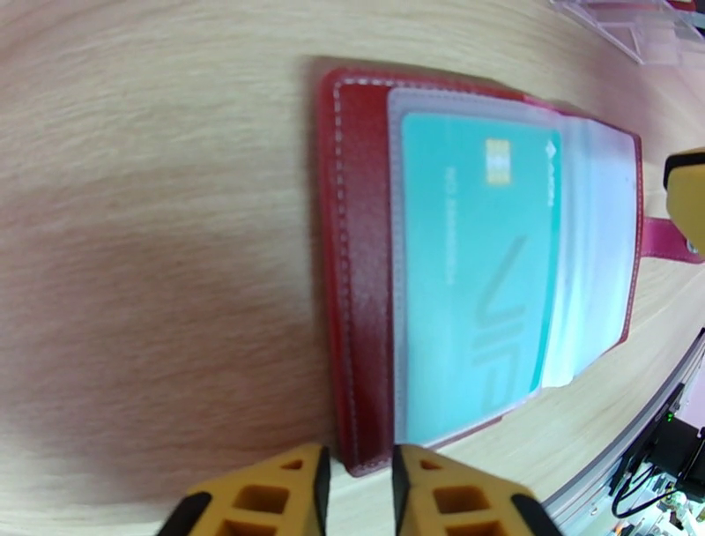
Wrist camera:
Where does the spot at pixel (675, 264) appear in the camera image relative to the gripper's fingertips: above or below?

above

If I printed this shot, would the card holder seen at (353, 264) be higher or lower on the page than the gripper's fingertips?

higher

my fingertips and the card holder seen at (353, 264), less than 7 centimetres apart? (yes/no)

yes

